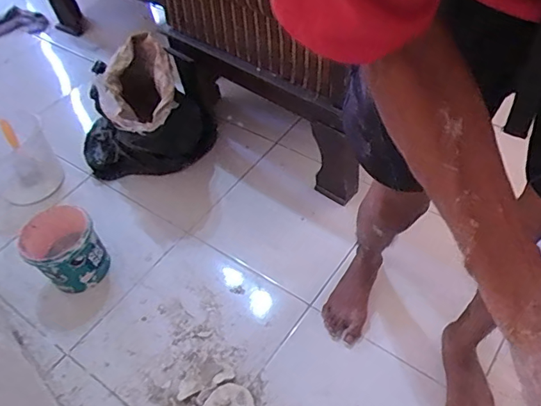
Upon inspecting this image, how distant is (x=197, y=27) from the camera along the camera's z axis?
1.23 m

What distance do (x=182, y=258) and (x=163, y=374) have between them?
0.992 ft

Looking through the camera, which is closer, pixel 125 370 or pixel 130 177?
pixel 125 370

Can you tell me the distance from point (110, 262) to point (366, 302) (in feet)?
2.20

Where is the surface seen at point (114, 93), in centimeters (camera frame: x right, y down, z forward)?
(-38.5, -27.2, 124.5)

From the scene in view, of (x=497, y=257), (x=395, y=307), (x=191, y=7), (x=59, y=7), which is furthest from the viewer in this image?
(x=59, y=7)

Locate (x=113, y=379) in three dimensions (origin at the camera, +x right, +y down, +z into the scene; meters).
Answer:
(-0.346, 0.389, 1.111)

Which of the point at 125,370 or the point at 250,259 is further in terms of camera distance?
the point at 250,259

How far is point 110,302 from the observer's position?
4.088 feet

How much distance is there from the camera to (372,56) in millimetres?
324

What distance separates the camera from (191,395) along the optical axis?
1041 millimetres

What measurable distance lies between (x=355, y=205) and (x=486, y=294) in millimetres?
984

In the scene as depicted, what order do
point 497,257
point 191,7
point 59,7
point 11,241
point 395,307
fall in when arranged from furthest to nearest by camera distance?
1. point 59,7
2. point 11,241
3. point 191,7
4. point 395,307
5. point 497,257

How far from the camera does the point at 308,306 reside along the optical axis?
1149mm

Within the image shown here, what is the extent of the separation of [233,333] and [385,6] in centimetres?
94.0

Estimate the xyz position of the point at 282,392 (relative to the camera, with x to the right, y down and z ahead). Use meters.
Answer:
(0.025, 0.396, 1.029)

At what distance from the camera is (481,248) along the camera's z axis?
0.32 meters

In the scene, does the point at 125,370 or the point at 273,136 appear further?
the point at 273,136

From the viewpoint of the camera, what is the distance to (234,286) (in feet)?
3.97

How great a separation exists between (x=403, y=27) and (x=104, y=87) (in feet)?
3.49

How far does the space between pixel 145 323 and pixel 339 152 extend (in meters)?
0.62

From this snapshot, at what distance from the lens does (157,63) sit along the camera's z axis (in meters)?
1.21

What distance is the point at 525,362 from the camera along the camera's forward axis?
31.3cm
